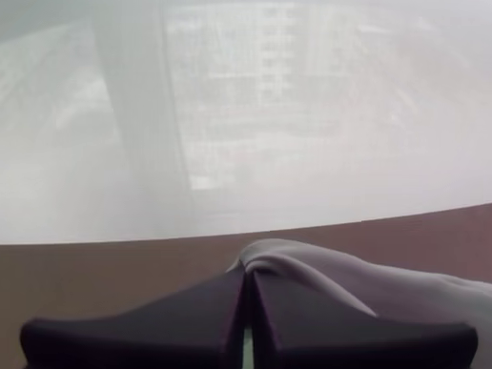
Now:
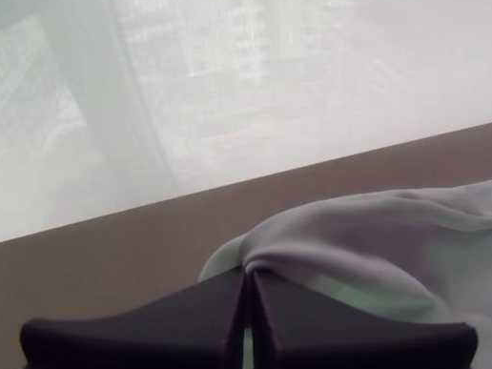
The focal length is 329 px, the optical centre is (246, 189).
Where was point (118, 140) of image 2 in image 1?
[136, 131]
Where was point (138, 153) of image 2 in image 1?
[153, 145]
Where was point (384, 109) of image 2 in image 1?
[394, 137]
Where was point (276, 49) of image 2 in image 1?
[301, 67]
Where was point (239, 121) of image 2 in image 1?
[255, 130]
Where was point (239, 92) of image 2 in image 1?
[260, 103]
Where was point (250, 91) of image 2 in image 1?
[270, 103]
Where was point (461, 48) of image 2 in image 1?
[479, 90]
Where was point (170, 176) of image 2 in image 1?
[180, 172]
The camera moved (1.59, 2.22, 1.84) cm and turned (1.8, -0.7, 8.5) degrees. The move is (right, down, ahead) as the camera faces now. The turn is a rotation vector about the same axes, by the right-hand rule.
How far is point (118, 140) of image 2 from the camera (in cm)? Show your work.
Match in image 1: (136, 131)
Lens distortion: too large to triangulate
Estimated depth ~ 41.1 cm
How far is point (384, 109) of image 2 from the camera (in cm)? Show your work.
Match in image 1: (394, 137)
Lens distortion: too large to triangulate
Estimated depth ~ 46.7 cm
